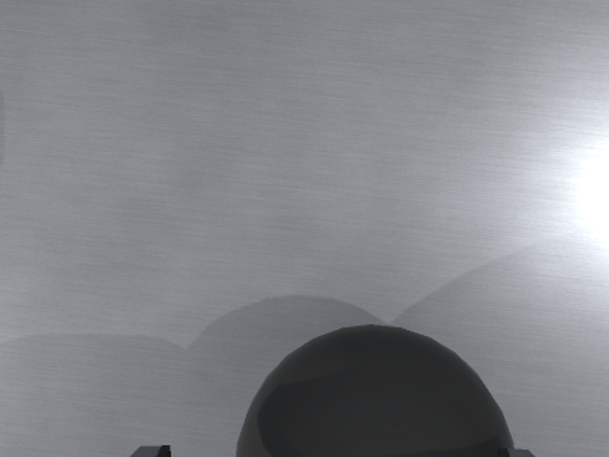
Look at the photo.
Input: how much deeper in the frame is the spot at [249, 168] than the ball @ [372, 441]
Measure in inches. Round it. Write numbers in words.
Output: Two inches
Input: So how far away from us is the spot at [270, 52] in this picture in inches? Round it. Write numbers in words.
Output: Seven inches
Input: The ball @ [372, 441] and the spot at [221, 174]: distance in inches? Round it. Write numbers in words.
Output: Four inches
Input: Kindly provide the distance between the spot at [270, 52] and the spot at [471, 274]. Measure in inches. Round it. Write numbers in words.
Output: Three inches
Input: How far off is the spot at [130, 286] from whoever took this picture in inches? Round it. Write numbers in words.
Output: Seven inches
